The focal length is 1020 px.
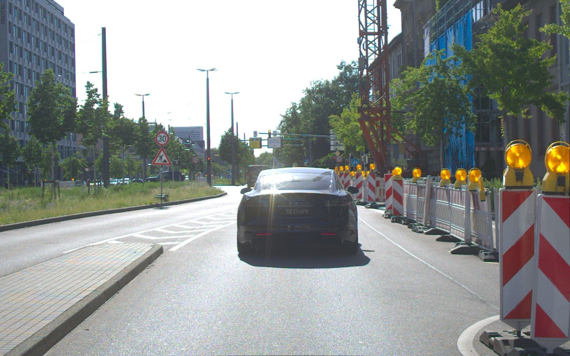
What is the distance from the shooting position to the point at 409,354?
8004 mm

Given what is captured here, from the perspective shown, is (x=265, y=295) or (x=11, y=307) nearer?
(x=11, y=307)

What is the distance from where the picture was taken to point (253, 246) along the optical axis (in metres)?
16.3

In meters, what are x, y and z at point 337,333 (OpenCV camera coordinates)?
(0.47, 1.39, 8.93)

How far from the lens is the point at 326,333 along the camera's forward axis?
29.0ft

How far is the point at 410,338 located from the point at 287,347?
1094 mm

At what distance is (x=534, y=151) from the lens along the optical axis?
4427 centimetres

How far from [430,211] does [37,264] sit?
1147 centimetres

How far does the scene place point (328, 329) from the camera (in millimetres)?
9105

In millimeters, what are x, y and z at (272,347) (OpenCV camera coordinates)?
(-89, 1419, 8376)

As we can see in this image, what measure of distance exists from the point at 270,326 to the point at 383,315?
1.32 meters

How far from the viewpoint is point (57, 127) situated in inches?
1660

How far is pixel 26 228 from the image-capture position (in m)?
23.7

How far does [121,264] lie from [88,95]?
30.1 m

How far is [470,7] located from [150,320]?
42.2 m

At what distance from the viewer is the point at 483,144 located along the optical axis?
153 feet

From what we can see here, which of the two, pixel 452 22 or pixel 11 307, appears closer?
pixel 11 307

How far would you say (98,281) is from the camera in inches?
471

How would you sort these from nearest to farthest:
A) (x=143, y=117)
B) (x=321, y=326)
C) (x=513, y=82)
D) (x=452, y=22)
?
(x=321, y=326) < (x=513, y=82) < (x=452, y=22) < (x=143, y=117)

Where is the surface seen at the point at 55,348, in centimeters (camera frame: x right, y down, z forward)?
(-181, 137, 808)

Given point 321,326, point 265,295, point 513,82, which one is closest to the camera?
point 321,326

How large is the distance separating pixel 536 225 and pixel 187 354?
290cm

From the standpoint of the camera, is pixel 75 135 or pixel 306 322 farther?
pixel 75 135
